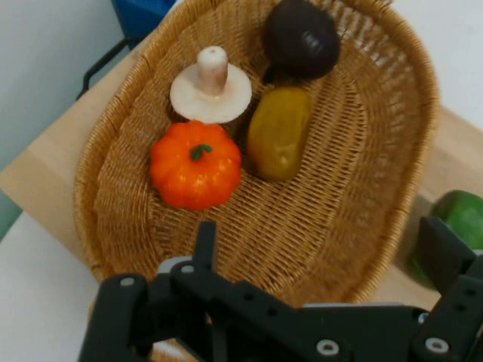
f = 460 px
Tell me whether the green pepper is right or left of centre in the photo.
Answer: right
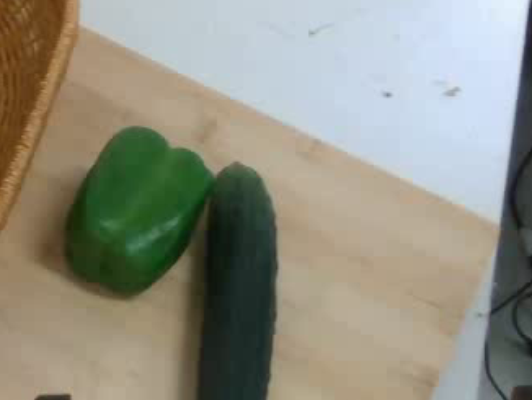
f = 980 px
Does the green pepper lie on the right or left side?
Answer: left
